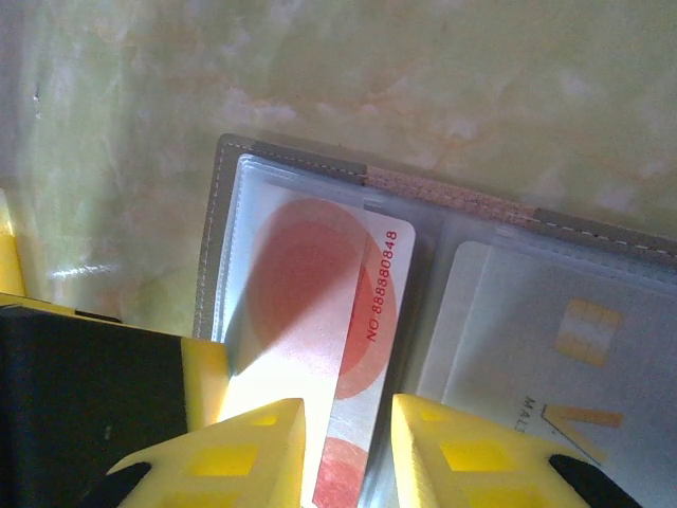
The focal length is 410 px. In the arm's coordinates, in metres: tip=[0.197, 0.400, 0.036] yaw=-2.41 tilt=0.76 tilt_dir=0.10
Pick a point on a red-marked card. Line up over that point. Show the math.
Red-marked card: pixel (384, 270)
Spot straight below the gripper: (381, 398)
Error right in the picture ≈ 0.002 m
Error up in the picture ≈ 0.033 m
Picture right, in the arm's axes = (cos(yaw), sin(yaw)) = (cos(-2.41), sin(-2.41)) = (-0.744, -0.668)
Picture up, in the arm's axes = (-sin(yaw), cos(yaw)) = (0.668, -0.744)
Move = error right × picture right + error up × picture up = 0.002 × (-0.744, -0.668) + 0.033 × (0.668, -0.744) = (0.021, -0.026) m
Goal = tip + move = (0.197, 0.400) + (0.021, -0.026) = (0.218, 0.374) m
Length of the move = √(0.021² + (-0.026)²) = 0.033 m
Lined up before moving (within 0.02 m)? 0.033 ≥ 0.02, so no
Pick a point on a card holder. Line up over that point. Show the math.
Card holder: pixel (534, 320)
Spot straight below the gripper: (381, 398)
Error right in the picture ≈ 0.036 m
Error up in the picture ≈ 0.024 m
Picture right, in the arm's axes = (cos(yaw), sin(yaw)) = (cos(-2.41), sin(-2.41)) = (-0.744, -0.668)
Picture up, in the arm's axes = (-sin(yaw), cos(yaw)) = (0.668, -0.744)
Move = error right × picture right + error up × picture up = 0.036 × (-0.744, -0.668) + 0.024 × (0.668, -0.744) = (-0.011, -0.042) m
Goal = tip + move = (0.197, 0.400) + (-0.011, -0.042) = (0.186, 0.358) m
Length of the move = √((-0.011)² + (-0.042)²) = 0.043 m
Lined up before moving (within 0.02 m)? 0.043 ≥ 0.02, so no
